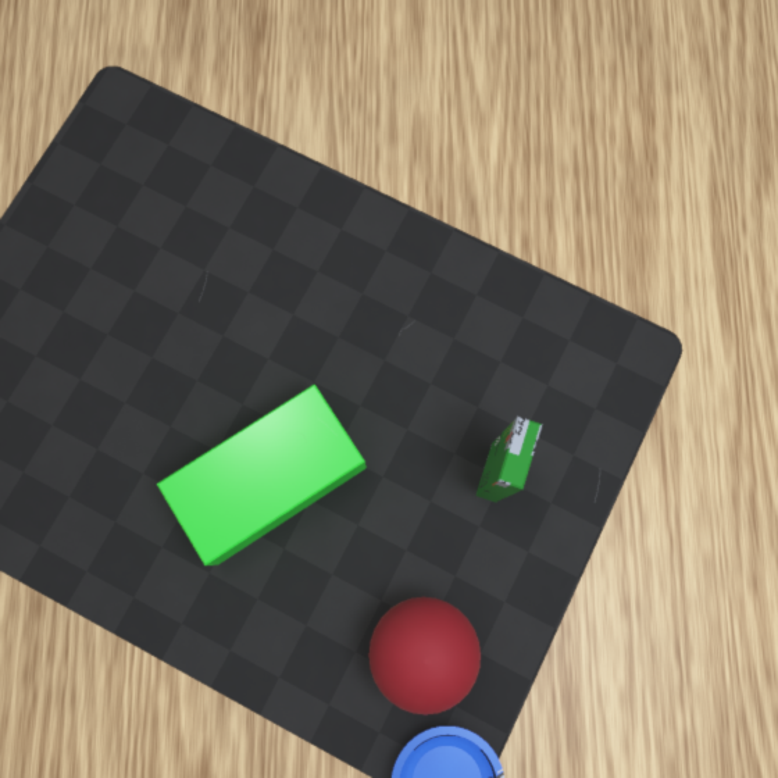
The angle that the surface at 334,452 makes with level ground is 0°.
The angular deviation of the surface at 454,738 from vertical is 47°.
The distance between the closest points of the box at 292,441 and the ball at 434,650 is 6.1 cm.
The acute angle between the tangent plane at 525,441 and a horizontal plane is 0°.
